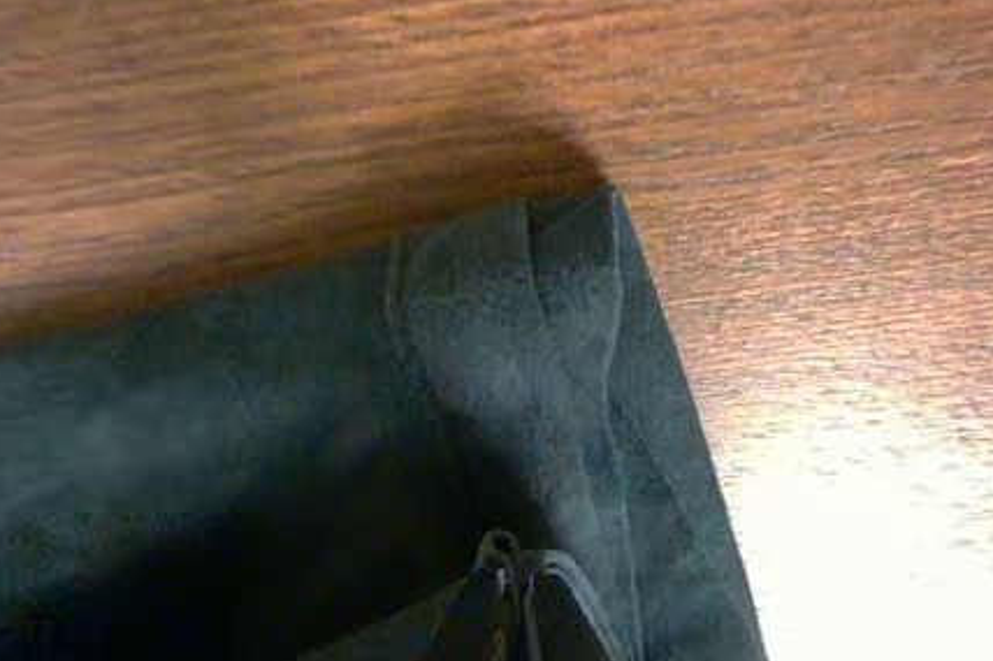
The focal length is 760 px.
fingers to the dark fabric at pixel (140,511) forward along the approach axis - 5.8 centimetres.
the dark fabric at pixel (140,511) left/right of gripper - Left.
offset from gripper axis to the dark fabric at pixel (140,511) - Left by 8.0 centimetres, down by 3.0 centimetres.
